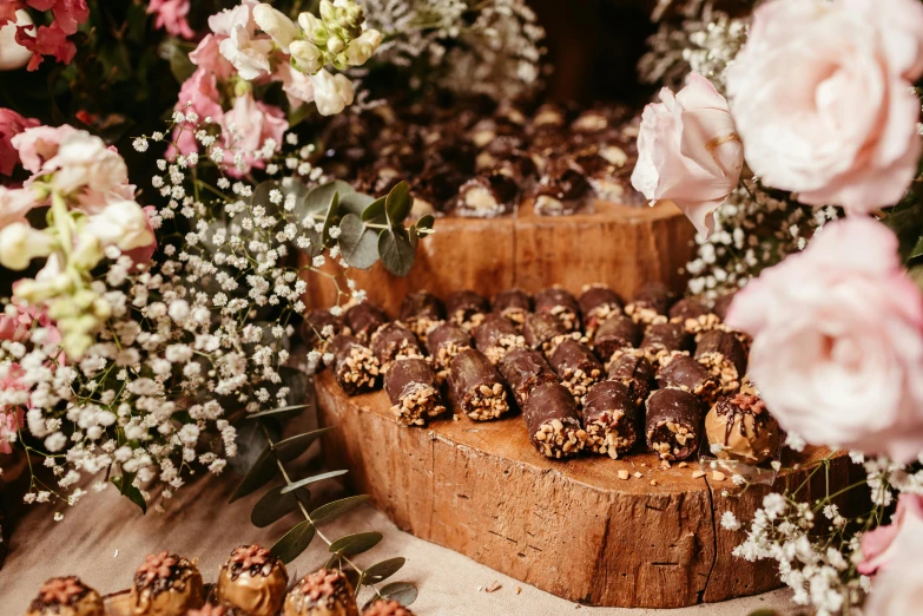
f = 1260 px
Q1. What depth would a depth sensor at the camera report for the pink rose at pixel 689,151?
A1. About 48.5 cm.

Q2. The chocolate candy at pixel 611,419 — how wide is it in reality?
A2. About 2.4 cm.

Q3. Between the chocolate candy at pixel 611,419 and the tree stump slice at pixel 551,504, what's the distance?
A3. About 4.4 cm.

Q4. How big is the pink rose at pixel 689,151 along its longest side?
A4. About 6.2 cm.

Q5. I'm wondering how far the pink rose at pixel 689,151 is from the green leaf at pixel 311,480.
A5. About 21.7 cm.

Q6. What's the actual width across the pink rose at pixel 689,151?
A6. About 4.1 cm.

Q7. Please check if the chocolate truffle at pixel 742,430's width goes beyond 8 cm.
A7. No.

